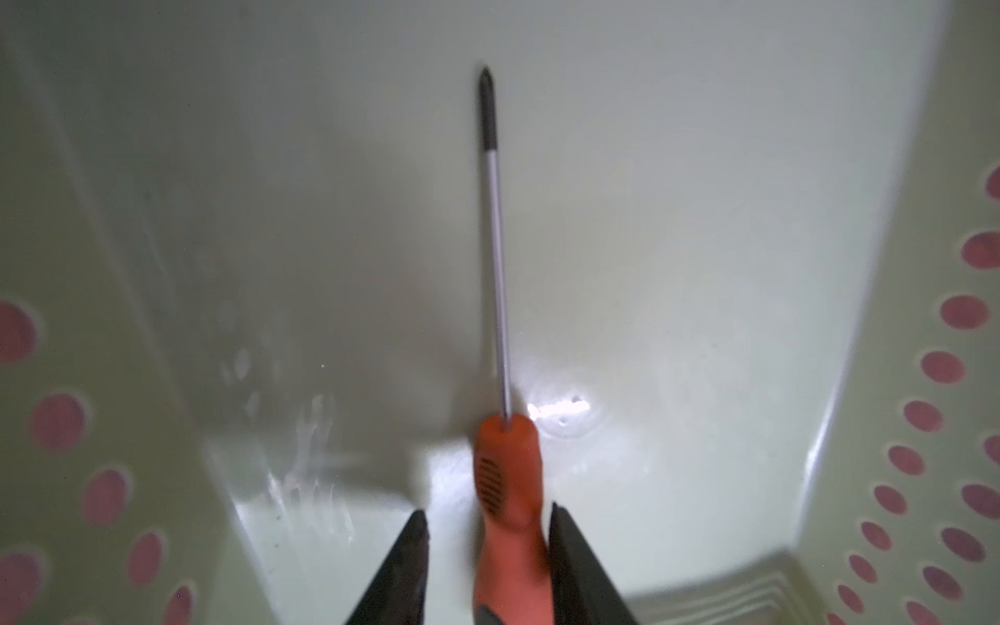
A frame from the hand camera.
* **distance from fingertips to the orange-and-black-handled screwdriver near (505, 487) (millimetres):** 16
